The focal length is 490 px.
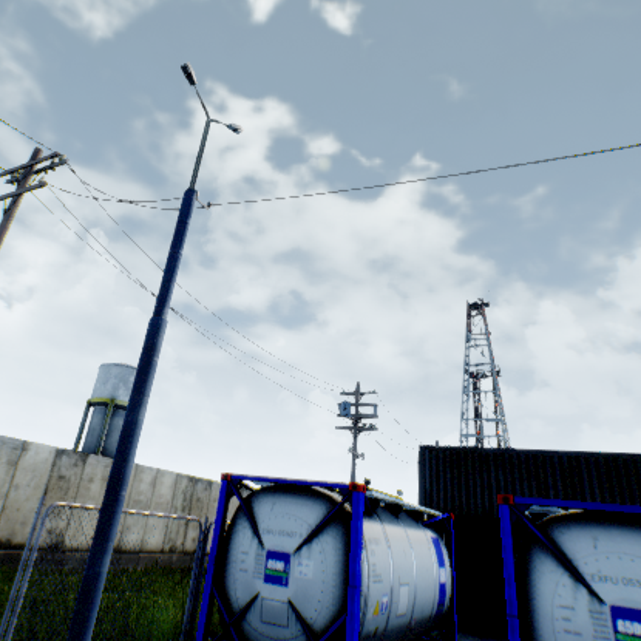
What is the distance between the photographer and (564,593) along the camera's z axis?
24.1ft

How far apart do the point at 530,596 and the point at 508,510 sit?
1.08m

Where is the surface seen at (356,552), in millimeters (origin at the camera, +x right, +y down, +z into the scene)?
(526, 3707, 8602)

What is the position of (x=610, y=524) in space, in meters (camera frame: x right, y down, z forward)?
(3.96, 2.75, 7.49)

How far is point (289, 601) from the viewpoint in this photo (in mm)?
8784

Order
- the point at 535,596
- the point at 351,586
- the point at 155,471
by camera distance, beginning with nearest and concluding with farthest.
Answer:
the point at 535,596 → the point at 351,586 → the point at 155,471

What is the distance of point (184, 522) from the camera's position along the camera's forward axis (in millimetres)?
21680

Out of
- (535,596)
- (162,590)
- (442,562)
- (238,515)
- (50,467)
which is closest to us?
(535,596)

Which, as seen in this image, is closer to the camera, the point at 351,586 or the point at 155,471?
the point at 351,586

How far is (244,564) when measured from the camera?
9.37m

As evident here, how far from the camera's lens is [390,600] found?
386 inches

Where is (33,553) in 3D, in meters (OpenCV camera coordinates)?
(-3.89, 3.10, 6.81)

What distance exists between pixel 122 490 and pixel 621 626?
22.2ft

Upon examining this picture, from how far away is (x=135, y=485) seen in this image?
19.3 m

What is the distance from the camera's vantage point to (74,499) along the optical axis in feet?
55.5

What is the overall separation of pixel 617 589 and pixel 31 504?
50.8 feet

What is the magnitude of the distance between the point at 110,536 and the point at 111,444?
120 ft

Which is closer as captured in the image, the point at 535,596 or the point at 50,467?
the point at 535,596

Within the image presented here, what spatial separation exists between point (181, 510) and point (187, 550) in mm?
1710

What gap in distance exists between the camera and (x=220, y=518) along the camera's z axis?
9.88m

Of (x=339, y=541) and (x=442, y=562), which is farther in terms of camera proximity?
(x=442, y=562)

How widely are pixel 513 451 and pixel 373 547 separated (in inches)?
551

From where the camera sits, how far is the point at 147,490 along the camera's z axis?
19.9 metres
